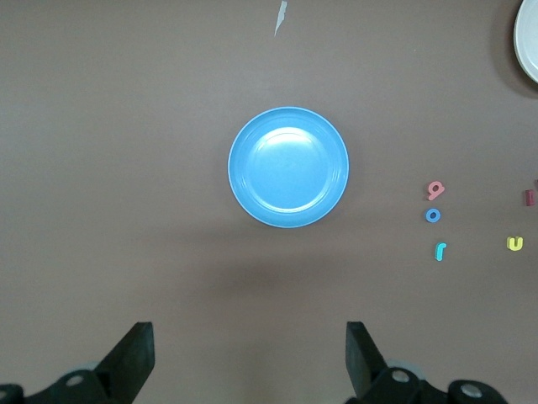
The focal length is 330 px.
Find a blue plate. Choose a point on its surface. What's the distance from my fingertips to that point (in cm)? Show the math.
Where the fingertips would meet: pixel (251, 329), depth ~ 16.4 cm
Blue plate: pixel (288, 162), depth ~ 55.2 cm
Ahead = object depth - fingertip depth = 55.2 - 16.4 = 38.8 cm
Right of the fingertips ~ 3.9 cm
Down from the fingertips ~ -13.6 cm
Straight-line distance = sqrt(ahead**2 + right**2 + down**2) = sqrt(38.8**2 + 3.9**2 + (-13.6)**2) = 41.3 cm
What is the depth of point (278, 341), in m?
0.610
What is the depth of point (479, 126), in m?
0.550
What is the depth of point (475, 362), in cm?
61.8
